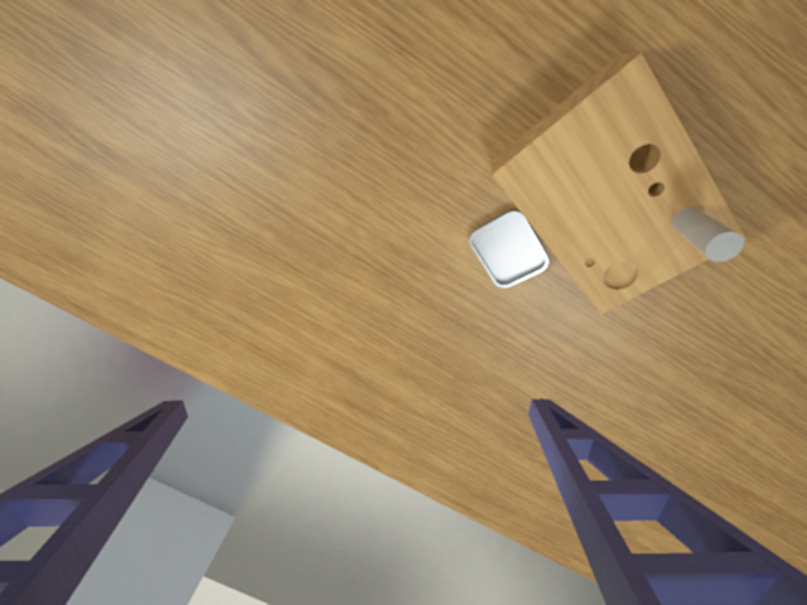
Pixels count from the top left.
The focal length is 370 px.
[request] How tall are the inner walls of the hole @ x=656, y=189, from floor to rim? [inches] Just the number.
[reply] 0.7
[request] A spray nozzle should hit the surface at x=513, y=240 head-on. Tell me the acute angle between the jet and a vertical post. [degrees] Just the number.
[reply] 0
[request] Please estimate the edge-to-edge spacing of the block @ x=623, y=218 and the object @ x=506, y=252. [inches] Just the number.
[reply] 0.2
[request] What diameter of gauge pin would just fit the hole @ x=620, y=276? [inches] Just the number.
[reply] 1.1
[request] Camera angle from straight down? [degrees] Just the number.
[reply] 34
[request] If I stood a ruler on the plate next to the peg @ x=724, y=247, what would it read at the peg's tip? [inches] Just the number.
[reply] 2.0
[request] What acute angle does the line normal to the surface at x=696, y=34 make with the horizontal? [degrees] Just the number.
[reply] 90
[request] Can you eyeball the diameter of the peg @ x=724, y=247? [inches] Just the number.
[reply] 0.8
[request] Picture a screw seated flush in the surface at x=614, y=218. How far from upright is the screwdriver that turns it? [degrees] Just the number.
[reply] 0
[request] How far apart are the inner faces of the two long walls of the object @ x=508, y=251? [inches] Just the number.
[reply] 2.0
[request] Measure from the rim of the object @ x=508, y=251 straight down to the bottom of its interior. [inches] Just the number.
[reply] 0.3
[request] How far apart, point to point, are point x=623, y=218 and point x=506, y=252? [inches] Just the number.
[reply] 4.2
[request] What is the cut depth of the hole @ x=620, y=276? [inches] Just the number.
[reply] 0.2
